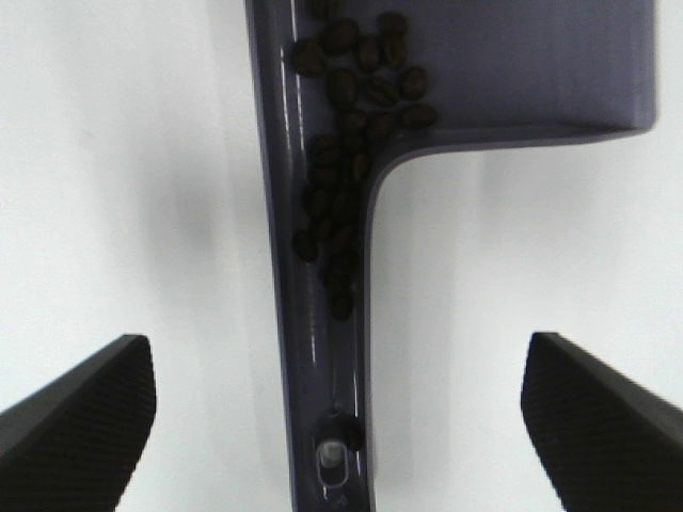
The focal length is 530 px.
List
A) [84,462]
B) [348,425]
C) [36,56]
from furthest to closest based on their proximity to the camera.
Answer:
[348,425], [36,56], [84,462]

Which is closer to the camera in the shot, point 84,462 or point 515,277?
point 84,462

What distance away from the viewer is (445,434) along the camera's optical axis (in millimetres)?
216

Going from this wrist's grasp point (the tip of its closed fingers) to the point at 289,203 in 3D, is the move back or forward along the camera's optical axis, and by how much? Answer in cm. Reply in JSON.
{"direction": "forward", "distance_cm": 6.0}

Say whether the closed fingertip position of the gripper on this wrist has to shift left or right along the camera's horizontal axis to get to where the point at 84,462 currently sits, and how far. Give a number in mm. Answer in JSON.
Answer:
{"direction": "left", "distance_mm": 43}

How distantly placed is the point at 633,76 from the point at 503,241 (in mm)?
68

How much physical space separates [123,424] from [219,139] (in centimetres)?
9.4

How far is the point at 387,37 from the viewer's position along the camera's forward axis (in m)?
0.17

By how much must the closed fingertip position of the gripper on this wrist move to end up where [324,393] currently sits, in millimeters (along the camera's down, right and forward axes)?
(30, -6, 81)

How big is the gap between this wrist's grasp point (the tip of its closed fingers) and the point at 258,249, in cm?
7.4

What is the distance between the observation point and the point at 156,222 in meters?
0.18

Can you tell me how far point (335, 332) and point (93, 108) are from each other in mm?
110

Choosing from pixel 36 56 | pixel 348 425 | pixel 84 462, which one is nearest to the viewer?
pixel 84 462

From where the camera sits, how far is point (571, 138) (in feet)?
0.58

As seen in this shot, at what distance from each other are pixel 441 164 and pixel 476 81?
0.03 m

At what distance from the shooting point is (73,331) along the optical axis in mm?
191

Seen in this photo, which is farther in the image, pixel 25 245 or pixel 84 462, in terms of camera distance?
pixel 25 245

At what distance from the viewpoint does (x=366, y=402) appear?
204 mm

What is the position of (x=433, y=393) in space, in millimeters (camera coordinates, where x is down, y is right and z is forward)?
(63, 37, 209)

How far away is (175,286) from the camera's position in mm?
186

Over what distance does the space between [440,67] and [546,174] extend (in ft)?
0.17

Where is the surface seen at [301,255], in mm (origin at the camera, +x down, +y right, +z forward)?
(8, -13, 185)

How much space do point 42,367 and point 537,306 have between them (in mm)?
185

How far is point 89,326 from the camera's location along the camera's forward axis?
19.1 centimetres

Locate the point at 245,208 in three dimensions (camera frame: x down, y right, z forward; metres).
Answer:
(-0.008, -0.032, 0.178)

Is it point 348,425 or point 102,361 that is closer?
point 102,361

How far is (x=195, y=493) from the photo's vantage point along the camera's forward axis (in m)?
0.22
